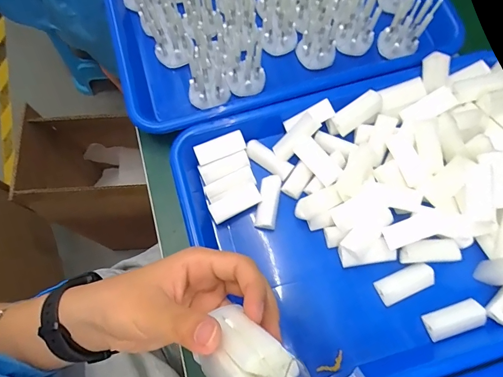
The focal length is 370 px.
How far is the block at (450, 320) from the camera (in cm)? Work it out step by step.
Endpoints: (426, 330), (485, 309)
True span ≈ 5.1 cm
Span in the image = √((485 - 426)² + (330 - 309)²) = 63 px
Depth = focal length × true span / span in the image = 370 × 5.1 / 63 = 30.0 cm
